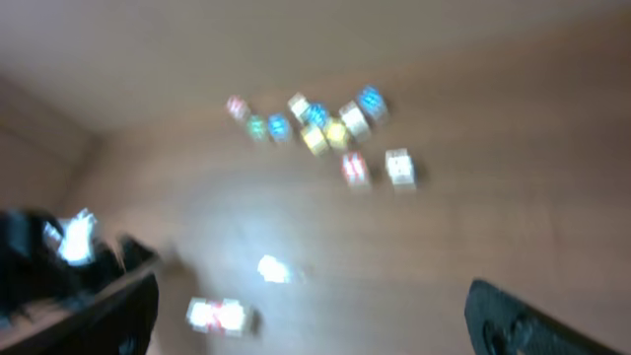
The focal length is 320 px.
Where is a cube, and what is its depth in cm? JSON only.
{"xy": [399, 167], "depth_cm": 44.4}
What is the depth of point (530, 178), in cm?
39.3
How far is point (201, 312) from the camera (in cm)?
46.4
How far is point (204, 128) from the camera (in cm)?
74.3
